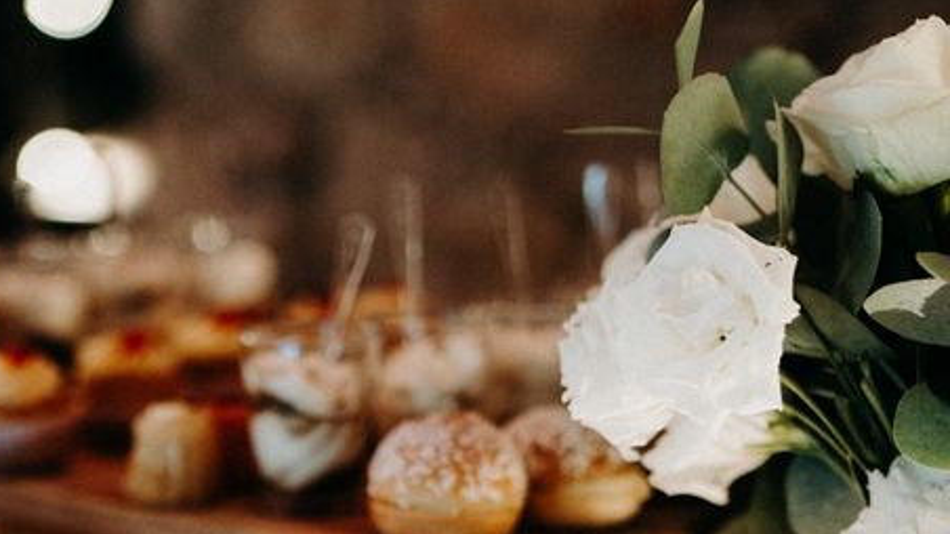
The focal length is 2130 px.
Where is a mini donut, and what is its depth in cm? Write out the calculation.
Pixel: (446, 484)
Endpoints: (366, 488), (526, 480)
Apparent size = √((526 - 366)² + (488 - 480)²) = 160 px
True size ≈ 5.8 cm
Distance = focal length × true size / apparent size = 2130 × 5.8 / 160 = 77.2 cm
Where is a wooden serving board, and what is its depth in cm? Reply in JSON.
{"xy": [223, 530], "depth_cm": 82.4}
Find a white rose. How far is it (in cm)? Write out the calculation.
Pixel: (682, 337)
Endpoints: (574, 415), (791, 255)
Apparent size = √((791 - 574)² + (415 - 255)²) = 270 px
True size ≈ 7.8 cm
Distance = focal length × true size / apparent size = 2130 × 7.8 / 270 = 61.5 cm
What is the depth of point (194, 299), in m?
1.234
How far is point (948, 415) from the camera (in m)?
0.628
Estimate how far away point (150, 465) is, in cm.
86.4
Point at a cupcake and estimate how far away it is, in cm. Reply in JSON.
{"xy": [13, 411], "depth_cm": 92.9}
